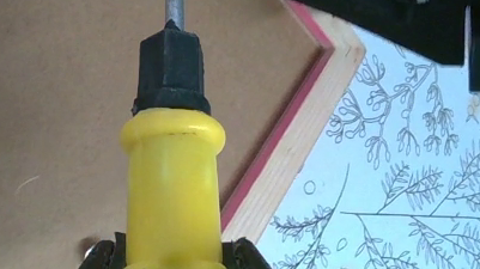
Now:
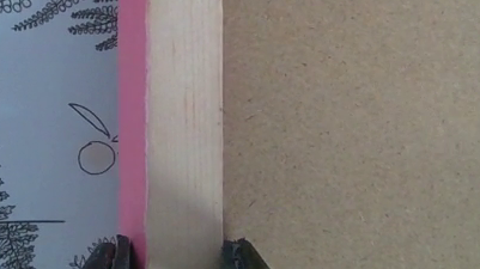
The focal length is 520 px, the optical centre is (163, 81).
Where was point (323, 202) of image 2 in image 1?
out of view
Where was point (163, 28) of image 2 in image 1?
out of view
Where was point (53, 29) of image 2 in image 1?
out of view
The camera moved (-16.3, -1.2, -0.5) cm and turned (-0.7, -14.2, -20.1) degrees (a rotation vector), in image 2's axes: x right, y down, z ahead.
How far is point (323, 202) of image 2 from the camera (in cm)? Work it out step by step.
Same point in image 1: out of view, so can't triangulate
Depth ≈ 11.9 cm
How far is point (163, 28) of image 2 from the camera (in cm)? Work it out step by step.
Same point in image 1: out of view, so can't triangulate
Depth ≈ 8.1 cm
